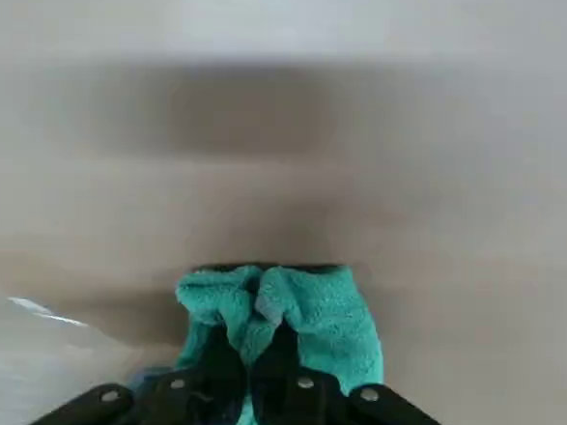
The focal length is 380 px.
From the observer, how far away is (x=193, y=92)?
0.13m

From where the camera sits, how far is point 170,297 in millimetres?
167

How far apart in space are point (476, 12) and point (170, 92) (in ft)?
0.36

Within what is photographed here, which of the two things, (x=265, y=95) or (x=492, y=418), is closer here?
(x=265, y=95)

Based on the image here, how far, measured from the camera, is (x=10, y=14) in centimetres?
12.4

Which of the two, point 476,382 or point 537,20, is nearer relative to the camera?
point 537,20

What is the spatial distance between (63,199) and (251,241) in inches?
3.05

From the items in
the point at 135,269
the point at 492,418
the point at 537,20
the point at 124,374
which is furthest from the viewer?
the point at 492,418

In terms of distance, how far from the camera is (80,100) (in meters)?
0.13

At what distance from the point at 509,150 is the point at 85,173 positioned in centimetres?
16.7

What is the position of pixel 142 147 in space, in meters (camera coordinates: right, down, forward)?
(-0.053, -0.025, 0.141)

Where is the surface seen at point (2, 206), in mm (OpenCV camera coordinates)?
(-114, -3, 148)

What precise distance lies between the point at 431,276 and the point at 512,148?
0.06 metres

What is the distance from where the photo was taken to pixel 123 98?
0.440ft

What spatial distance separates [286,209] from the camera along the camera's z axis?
0.501 feet

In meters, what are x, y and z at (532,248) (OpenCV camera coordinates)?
(0.111, 0.016, 0.166)

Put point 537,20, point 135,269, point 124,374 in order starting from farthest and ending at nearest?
point 124,374
point 135,269
point 537,20

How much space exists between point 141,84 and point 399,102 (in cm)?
9.4

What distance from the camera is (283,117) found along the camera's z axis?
0.14 m

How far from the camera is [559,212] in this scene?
16.0cm

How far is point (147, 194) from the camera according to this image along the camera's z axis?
0.486ft

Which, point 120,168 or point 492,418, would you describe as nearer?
point 120,168

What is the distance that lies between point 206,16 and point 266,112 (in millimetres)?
37
